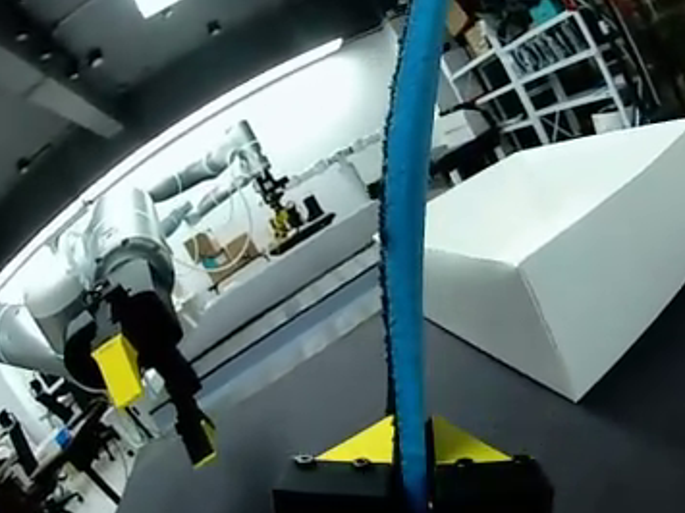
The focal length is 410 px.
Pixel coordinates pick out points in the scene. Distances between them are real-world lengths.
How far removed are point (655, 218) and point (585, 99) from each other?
3.374m

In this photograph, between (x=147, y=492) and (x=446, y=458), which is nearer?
(x=446, y=458)

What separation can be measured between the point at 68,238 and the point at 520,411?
1.741 feet

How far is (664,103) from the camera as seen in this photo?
2.331m

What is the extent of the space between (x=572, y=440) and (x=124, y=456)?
4.296 meters

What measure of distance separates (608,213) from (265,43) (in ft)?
16.302

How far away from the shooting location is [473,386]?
386mm

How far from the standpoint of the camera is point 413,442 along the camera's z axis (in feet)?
0.268

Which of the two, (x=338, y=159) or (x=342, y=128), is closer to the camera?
(x=338, y=159)

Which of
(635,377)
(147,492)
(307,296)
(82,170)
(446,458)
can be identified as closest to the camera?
(446,458)

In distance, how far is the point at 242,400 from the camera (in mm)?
726

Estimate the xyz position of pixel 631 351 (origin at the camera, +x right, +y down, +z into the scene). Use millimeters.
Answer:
(249, 84, 281)

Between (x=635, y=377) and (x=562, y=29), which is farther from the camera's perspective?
(x=562, y=29)

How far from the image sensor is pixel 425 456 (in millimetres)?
83

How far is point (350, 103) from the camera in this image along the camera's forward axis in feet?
15.119

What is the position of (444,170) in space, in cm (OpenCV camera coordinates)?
(84.7, -73.1, 328.9)

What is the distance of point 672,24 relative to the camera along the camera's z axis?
2994 mm

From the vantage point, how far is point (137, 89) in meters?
4.213

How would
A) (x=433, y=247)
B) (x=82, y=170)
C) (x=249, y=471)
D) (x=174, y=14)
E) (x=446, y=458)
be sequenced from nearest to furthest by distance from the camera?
(x=446, y=458)
(x=433, y=247)
(x=249, y=471)
(x=174, y=14)
(x=82, y=170)

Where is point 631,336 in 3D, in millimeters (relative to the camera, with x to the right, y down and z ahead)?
(249, 70, 283)

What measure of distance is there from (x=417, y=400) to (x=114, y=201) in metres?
0.466

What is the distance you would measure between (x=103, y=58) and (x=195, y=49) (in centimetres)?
135.4

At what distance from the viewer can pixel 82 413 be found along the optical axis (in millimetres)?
1729
